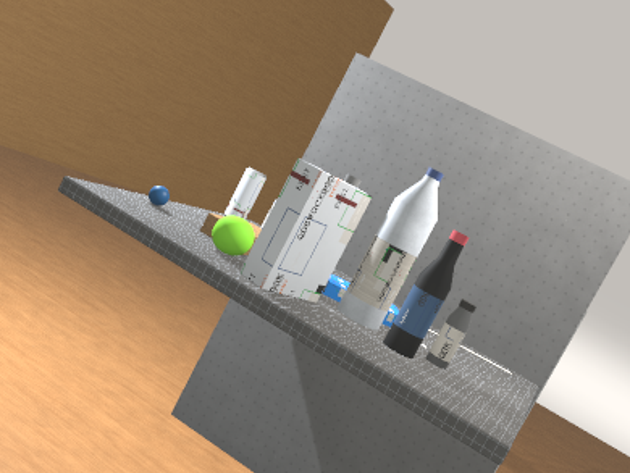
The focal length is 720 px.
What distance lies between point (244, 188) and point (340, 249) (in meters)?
0.557

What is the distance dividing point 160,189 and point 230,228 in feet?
0.724

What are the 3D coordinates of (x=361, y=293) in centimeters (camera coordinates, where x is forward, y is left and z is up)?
(131.0, -8.4, -10.3)

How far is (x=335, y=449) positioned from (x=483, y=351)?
496mm

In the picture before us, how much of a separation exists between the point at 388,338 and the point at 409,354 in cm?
4.5

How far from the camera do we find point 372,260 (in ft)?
4.300

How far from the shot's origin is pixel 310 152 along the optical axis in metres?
2.078

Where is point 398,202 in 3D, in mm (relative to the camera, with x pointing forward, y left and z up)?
(1309, -151, 61)

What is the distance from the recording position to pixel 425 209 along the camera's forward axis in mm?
1293

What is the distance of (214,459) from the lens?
79.53 inches

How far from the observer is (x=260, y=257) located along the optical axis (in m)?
1.196

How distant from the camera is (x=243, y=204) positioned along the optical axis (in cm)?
177.5

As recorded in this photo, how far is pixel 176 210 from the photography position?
59.60 inches

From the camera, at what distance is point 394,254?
1.296m

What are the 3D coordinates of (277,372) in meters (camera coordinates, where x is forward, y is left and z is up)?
(2.059, 0.108, -0.387)

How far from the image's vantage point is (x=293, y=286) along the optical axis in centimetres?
123.2
